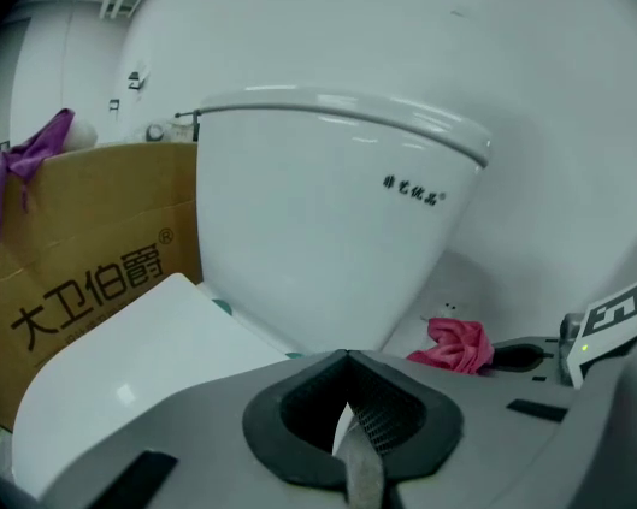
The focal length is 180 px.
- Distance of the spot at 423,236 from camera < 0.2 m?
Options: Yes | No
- Yes
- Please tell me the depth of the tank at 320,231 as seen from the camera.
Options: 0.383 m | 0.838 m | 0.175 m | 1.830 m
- 0.175 m
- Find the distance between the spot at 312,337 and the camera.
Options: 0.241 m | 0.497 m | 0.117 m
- 0.241 m
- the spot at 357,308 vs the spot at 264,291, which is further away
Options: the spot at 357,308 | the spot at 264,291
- the spot at 264,291
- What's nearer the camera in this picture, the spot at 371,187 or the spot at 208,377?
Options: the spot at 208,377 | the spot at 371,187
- the spot at 371,187
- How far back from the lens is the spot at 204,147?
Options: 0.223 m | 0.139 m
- 0.223 m
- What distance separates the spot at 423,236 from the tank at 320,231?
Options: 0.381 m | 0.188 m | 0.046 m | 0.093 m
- 0.093 m
